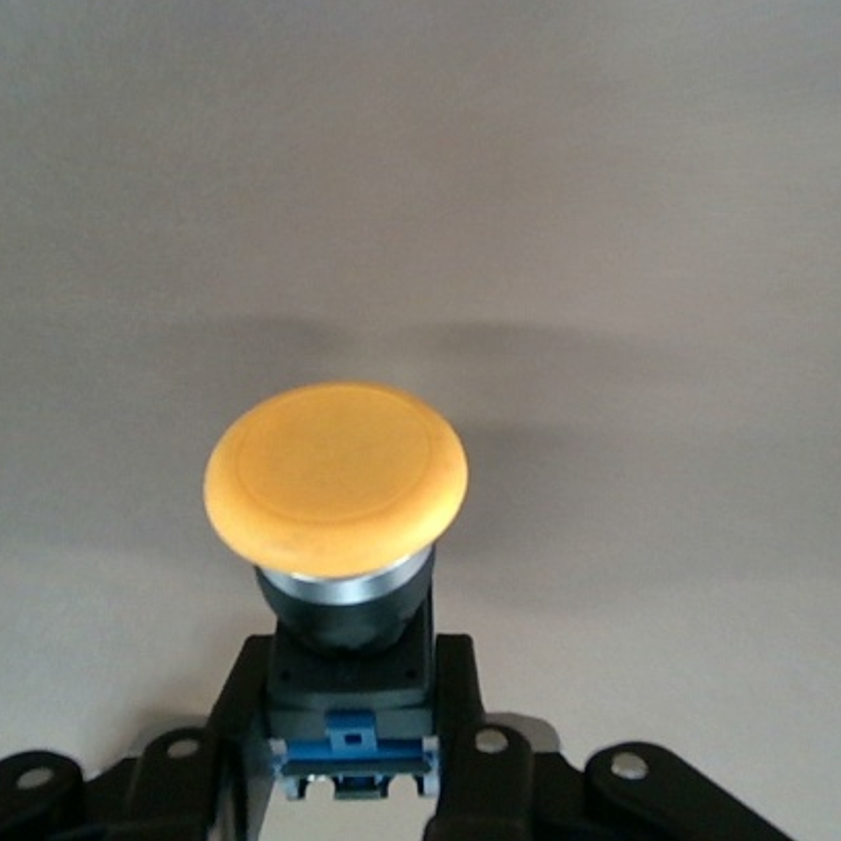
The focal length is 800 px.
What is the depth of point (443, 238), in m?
0.15
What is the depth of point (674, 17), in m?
0.12
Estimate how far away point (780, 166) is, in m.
0.14
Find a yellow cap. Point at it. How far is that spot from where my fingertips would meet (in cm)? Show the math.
Where the fingertips would meet: at (359, 681), depth ≈ 16.4 cm
Yellow cap: at (335, 482), depth ≈ 11.2 cm
Ahead = object depth - fingertip depth = 11.2 - 16.4 = -5.2 cm
Right of the fingertips ≈ 0.0 cm
Down from the fingertips ≈ -4.8 cm
Distance = √(ahead² + right² + down²) = √((-5.2)² + 0.0² + (-4.8)²) = 7.1 cm
